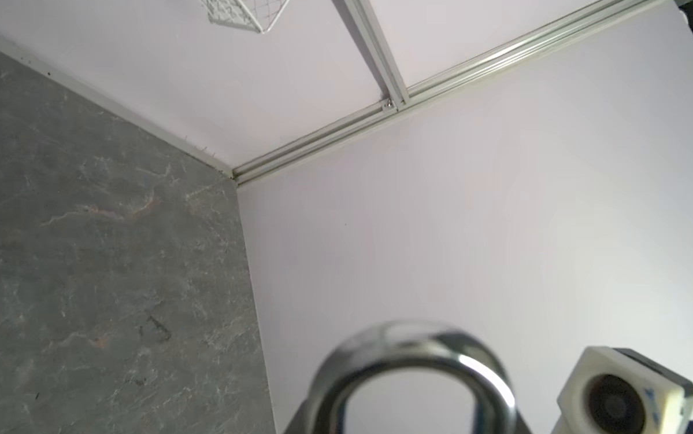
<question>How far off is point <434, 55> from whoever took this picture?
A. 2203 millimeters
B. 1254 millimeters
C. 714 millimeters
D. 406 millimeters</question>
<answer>C. 714 millimeters</answer>
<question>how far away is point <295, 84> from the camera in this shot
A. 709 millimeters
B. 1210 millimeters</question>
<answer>A. 709 millimeters</answer>
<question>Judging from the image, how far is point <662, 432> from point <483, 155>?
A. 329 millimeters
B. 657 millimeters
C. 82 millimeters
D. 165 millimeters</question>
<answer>B. 657 millimeters</answer>
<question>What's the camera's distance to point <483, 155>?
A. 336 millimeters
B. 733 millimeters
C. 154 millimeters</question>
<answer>B. 733 millimeters</answer>
